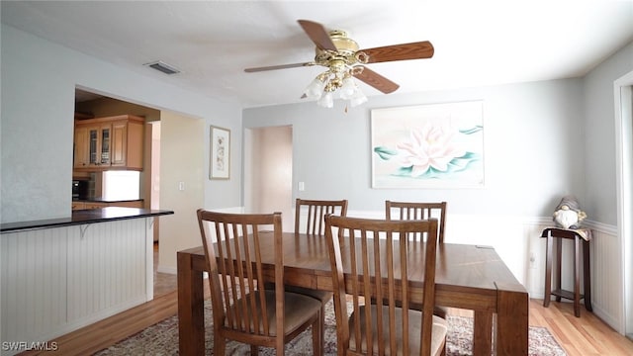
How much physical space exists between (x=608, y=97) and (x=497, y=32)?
1307 mm

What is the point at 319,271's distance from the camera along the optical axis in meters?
1.45

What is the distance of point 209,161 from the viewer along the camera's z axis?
3.84 meters

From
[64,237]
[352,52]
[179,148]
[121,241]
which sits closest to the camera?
[352,52]

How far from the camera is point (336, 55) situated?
1.92m

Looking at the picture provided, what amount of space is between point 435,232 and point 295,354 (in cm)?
150

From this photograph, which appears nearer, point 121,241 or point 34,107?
point 34,107

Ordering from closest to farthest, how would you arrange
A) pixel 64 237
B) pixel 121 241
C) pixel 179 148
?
pixel 64 237
pixel 121 241
pixel 179 148

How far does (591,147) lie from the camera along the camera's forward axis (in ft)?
9.42

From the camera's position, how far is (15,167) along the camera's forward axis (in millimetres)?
2090

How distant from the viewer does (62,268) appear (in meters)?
2.35

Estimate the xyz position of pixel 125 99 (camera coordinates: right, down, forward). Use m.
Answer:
(-1.81, -0.74, 2.88)

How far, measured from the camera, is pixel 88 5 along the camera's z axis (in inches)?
72.2

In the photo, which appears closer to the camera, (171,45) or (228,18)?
(228,18)

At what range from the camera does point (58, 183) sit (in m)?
2.34

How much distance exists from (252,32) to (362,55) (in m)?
0.82

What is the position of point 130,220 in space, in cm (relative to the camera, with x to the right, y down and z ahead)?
(-175, 39, 287)

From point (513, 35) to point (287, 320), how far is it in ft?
7.96

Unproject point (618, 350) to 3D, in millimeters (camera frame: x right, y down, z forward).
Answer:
(2123, 1213, 2146)

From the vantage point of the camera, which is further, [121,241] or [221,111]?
[221,111]

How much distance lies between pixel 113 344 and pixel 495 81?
411cm

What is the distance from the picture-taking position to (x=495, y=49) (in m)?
2.44

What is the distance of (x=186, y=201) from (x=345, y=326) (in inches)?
123
